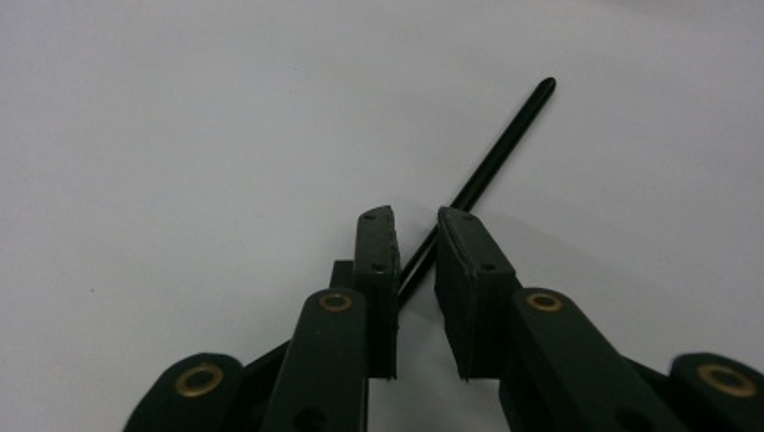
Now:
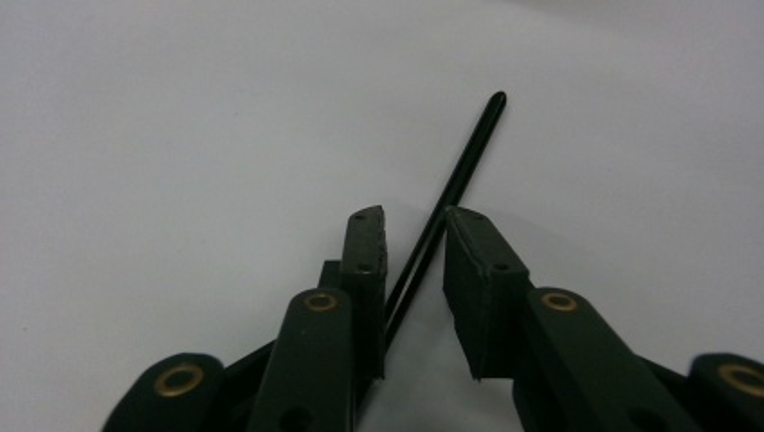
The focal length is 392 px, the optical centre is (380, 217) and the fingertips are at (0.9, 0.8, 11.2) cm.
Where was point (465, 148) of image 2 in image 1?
[497, 142]
